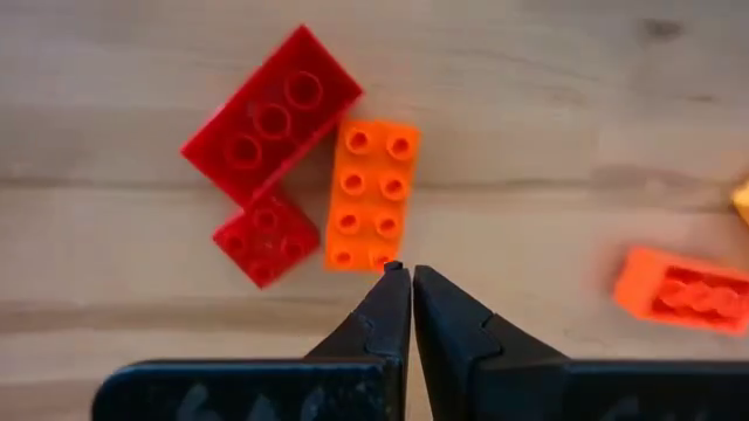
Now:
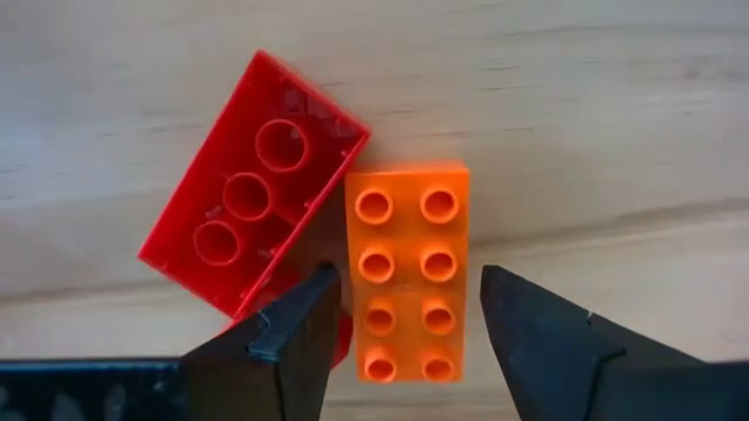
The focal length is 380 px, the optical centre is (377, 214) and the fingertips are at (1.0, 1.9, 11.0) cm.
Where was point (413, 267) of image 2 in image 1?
[377, 188]
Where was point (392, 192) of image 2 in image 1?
[371, 134]
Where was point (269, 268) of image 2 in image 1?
[277, 174]
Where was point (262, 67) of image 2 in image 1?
[303, 34]
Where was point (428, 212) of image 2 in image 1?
[393, 151]
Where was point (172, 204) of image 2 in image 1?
[217, 118]
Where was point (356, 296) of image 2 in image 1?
[334, 203]
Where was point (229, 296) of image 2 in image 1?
[243, 192]
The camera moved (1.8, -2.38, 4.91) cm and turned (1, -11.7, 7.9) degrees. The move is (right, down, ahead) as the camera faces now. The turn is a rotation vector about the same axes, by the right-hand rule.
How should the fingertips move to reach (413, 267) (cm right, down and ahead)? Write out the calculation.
In image 1: (377, 188)
Lens distortion: small
With the camera's turn undone = (377, 188) rotated by (-1, 11.7, -7.9) degrees = (452, 189)
Shift in y = 189 − 267 = -78 px
Pixels from centre = 189 − 214 = -25 px
Depth = (focal length × move down − pixels from centre × move ahead) / shift = (380 × (-2.38) − (-25) × 4.91) / (-78) = (-904.4 − (-122.75)) / (-78) = -781.65 / (-78) = 10.0 cm
Right of the camera = (x − centre x) × depth / focal length = (413 − 377) × 10.0 / 380 = 0.9 cm
Down from the camera = (y − centre y) × depth / focal length = (267 − 214) × 10.0 / 380 = 1.4 cm
From the fingertips = (right, down, depth) − fingertips = (0.9, 1.4, 10.0) − (1.0, 1.9, 11.0) = (-0.1, -0.5, -1.0) cm
Would the fingertips close on that exact spot? yes
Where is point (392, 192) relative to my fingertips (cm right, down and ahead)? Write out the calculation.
In image 1: (371, 134)
Lens distortion: small
With the camera's turn undone = (371, 134) rotated by (-1, 11.7, -7.9) degrees = (438, 136)
Shift in y = 136 − 192 = -56 px
Pixels from centre = 136 − 214 = -78 px
Depth = (focal length × move down − pixels from centre × move ahead) / shift = (380 × (-2.38) − (-78) × 4.91) / (-56) = (-904.4 − (-382.98)) / (-56) = -521.42 / (-56) = 9.3 cm
Right of the camera = (x − centre x) × depth / focal length = (392 − 377) × 9.3 / 380 = 0.4 cm
Down from the camera = (y − centre y) × depth / focal length = (192 − 214) × 9.3 / 380 = -0.5 cm
From the fingertips = (right, down, depth) − fingertips = (0.4, -0.5, 9.3) − (1.0, 1.9, 11.0) = (-0.6, -2.4, -1.7) cm
Would the fingertips close on that exact spot? no
